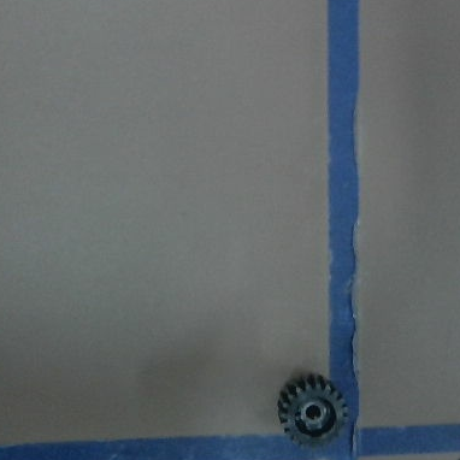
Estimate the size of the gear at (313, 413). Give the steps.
True size ≈ 2.2 cm
Endpoints: (296, 380), (328, 442)
Size in pixels = √((328 - 296)² + (442 - 380)²) = 70 px
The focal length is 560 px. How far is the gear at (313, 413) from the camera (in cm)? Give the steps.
Depth = focal length × true size / size in pixels = 560 × 2.2 / 70 = 17.6 cm
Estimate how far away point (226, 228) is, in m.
0.181
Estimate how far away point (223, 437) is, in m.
0.188
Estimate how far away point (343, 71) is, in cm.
17.7
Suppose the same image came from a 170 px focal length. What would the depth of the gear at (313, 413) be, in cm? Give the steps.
Depth = focal length × true size / size in pixels = 170 × 2.2 / 70 = 5.3 cm
